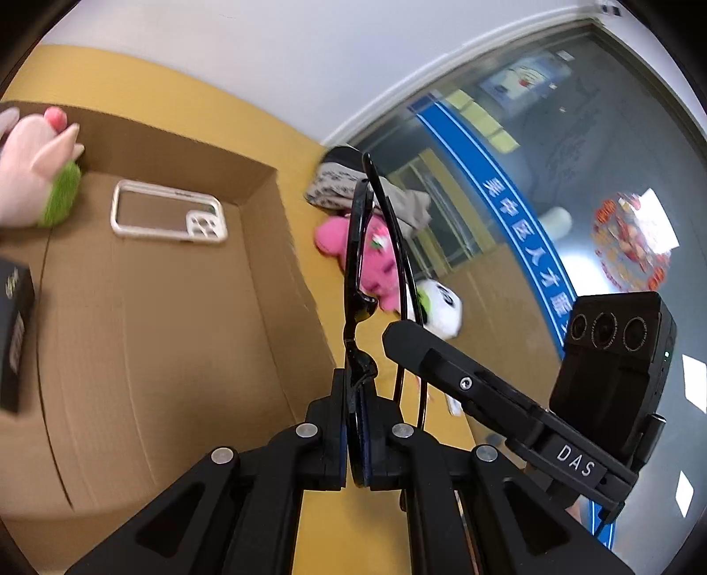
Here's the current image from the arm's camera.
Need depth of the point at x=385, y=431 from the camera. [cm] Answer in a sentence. The depth is 8.0 centimeters.
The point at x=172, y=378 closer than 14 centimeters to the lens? No.
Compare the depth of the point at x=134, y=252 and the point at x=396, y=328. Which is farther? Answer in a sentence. The point at x=134, y=252 is farther.
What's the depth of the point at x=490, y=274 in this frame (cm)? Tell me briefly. Roughly 70.2 centimeters from the viewpoint.
